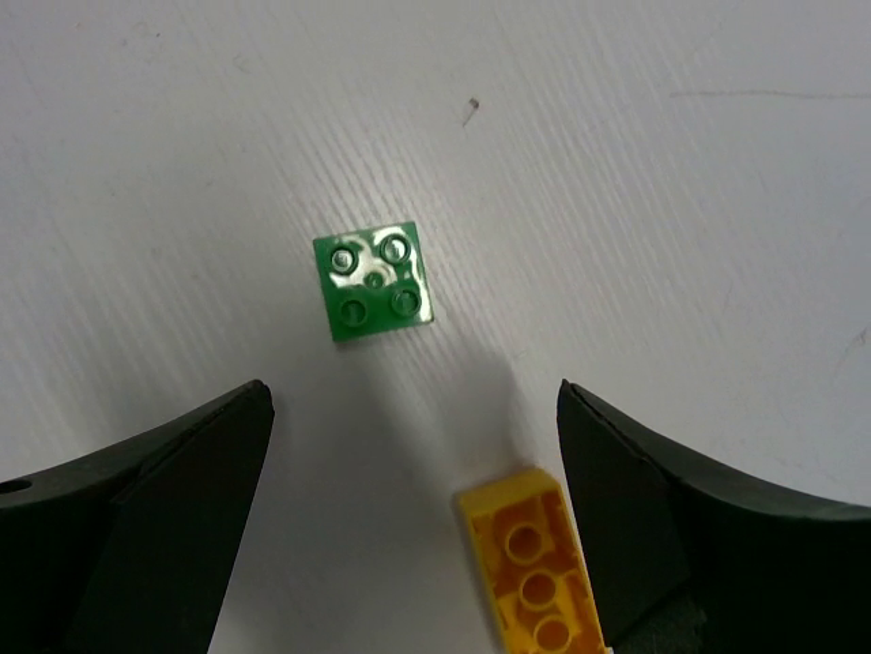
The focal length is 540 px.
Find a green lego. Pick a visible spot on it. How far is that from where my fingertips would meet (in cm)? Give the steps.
Where the fingertips would meet: pixel (413, 394), depth ≈ 14.9 cm
Green lego: pixel (373, 275), depth ≈ 15.9 cm
Forward = object depth − fingertip depth = 15.9 − 14.9 = 1.0 cm
Right of the fingertips ≈ -1.2 cm
Down from the fingertips ≈ -3.4 cm
Straight-line distance = √(forward² + right² + down²) = √(1.0² + (-1.2)² + (-3.4)²) = 3.7 cm
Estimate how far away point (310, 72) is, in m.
0.175
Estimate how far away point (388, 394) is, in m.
0.182
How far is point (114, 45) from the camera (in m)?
0.166
